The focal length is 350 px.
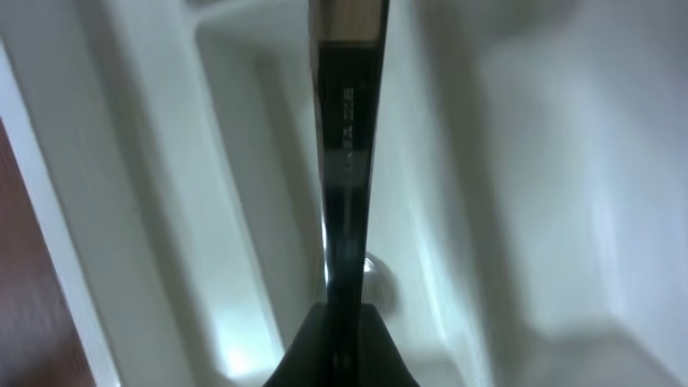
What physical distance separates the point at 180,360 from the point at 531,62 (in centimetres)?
28.6

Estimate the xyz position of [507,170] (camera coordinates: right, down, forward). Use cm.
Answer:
(9.5, -1.2, 19.7)

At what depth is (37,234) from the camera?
244 mm

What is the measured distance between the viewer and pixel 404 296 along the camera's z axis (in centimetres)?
21.8

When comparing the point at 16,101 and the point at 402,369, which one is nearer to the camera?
the point at 402,369

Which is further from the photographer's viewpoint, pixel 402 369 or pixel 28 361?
pixel 28 361

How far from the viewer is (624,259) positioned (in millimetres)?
195

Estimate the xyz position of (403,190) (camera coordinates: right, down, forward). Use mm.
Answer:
(38, -1, 210)

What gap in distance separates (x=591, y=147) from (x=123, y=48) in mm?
284

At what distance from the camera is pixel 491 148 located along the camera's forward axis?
0.196 m

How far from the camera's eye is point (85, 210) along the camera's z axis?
196 mm

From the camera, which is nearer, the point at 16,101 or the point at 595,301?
the point at 16,101

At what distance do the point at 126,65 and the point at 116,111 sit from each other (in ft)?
0.098

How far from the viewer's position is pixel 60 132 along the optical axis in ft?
0.637

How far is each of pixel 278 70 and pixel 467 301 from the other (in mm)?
176

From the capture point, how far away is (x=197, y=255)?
0.231m

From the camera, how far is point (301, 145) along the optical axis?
0.211 m
